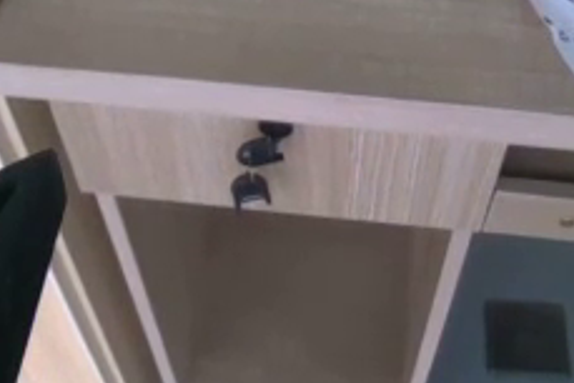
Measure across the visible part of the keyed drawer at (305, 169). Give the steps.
Actual size ≈ 28.2 cm
Endpoints: (67, 146), (489, 188)
Size in pixels = √((489 − 67)² + (188 − 146)²) = 424 px
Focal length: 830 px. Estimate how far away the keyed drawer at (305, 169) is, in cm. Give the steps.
Distance = focal length × actual size ÷ size in pixels = 830 × 28.2 ÷ 424 = 55.2 cm
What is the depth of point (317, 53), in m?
0.489
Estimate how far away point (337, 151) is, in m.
0.529
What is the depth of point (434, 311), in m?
0.720
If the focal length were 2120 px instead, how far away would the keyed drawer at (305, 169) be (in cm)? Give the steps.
Distance = focal length × actual size ÷ size in pixels = 2120 × 28.2 ÷ 424 = 141.0 cm
